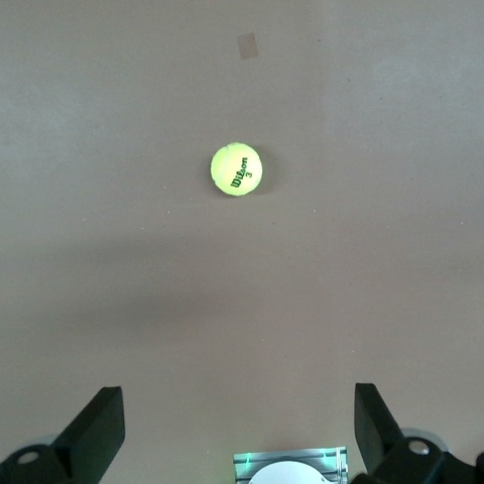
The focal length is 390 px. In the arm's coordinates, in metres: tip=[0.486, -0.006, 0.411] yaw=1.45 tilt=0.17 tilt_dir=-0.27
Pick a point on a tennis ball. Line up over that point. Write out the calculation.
Tennis ball: at (237, 170)
Where the gripper would land: (266, 217)
Offset right in the image ≈ -0.034 m
Offset up in the image ≈ 0.071 m
Image right, in the arm's axes = (cos(yaw), sin(yaw)) = (cos(1.45), sin(1.45)) = (0.121, 0.993)
Image up, in the arm's axes = (-sin(yaw), cos(yaw)) = (-0.993, 0.121)
Move = offset right × image right + offset up × image up = -0.034 × (0.121, 0.993) + 0.071 × (-0.993, 0.121) = (-0.075, -0.025) m
Target = tip + move = (0.486, -0.006) + (-0.075, -0.025) = (0.411, -0.031) m
Length of the move = √((-0.075)² + (-0.025)²) = 0.079 m
Lined up before the move (within 0.02 m)? 0.079 ≥ 0.02, so no
